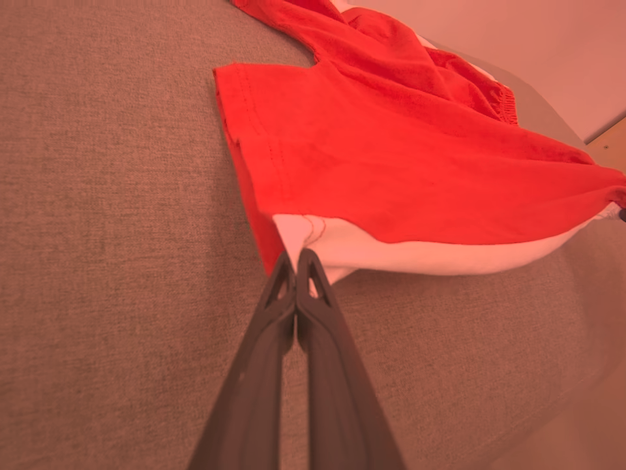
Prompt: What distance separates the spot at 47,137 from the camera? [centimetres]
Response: 12.2

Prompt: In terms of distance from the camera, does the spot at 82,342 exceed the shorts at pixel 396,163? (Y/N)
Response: N.

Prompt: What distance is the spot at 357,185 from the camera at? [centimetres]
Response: 17.3

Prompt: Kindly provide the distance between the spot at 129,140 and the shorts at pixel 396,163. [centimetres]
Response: 15.2

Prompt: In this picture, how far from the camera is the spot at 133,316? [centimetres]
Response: 11.3

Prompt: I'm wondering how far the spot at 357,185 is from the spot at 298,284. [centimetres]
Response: 10.0

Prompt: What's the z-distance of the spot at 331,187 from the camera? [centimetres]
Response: 16.2

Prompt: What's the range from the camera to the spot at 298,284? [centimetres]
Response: 8.6

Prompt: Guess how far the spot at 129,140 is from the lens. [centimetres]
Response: 13.8

